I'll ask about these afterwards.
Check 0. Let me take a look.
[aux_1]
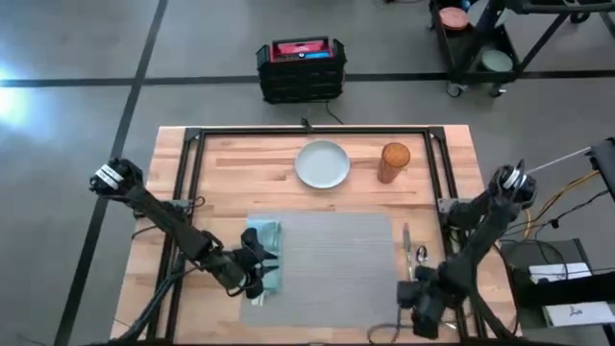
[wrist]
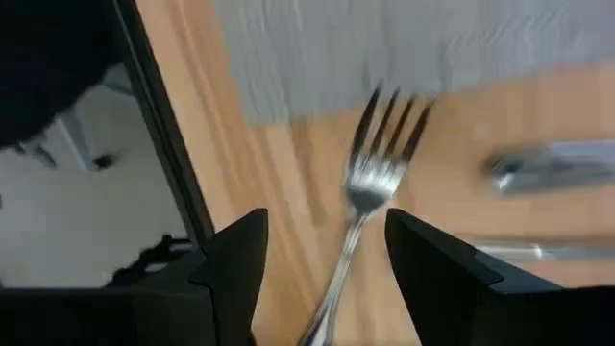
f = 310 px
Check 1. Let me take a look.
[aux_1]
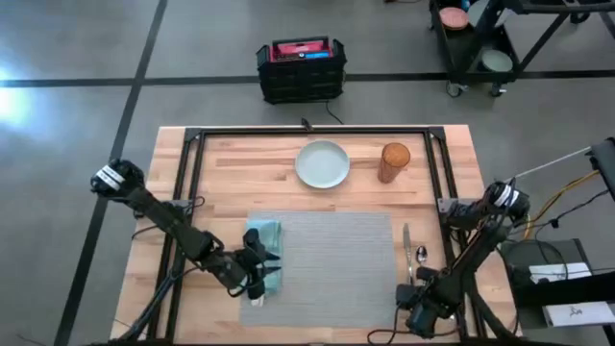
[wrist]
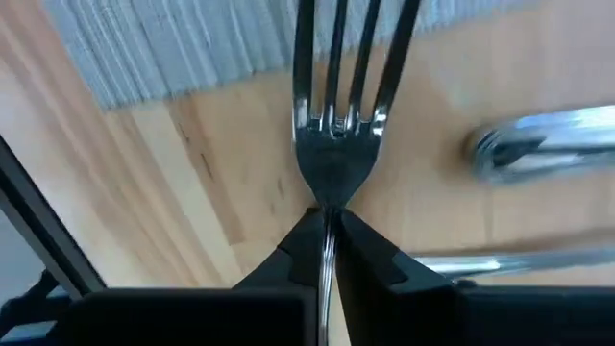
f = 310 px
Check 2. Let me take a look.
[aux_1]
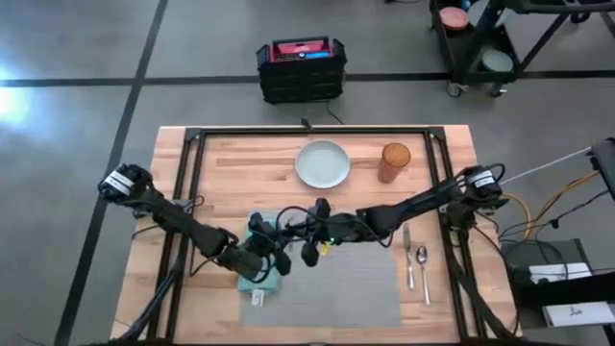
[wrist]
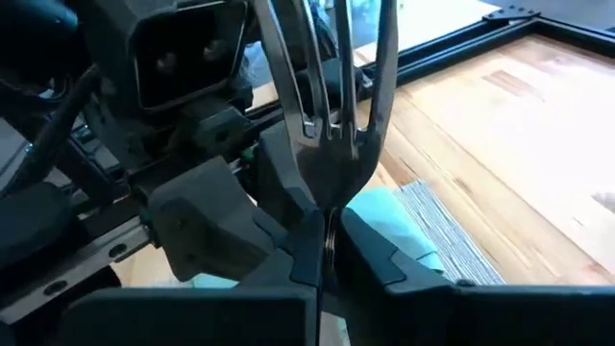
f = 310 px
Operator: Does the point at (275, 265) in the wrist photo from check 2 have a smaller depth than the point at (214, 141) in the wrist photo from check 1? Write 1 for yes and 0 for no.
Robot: 1
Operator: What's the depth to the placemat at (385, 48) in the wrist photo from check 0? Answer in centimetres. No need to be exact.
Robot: 14
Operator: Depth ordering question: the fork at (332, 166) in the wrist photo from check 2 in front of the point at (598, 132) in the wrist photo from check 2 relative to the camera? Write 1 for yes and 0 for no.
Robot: 1
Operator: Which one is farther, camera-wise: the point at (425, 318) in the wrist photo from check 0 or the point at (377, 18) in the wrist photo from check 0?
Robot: point at (377, 18) in the wrist photo from check 0
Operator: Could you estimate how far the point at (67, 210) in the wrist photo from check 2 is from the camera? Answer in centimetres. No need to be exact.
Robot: 11
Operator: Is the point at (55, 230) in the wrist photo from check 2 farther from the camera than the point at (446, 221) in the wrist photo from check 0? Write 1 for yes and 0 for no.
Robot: 0
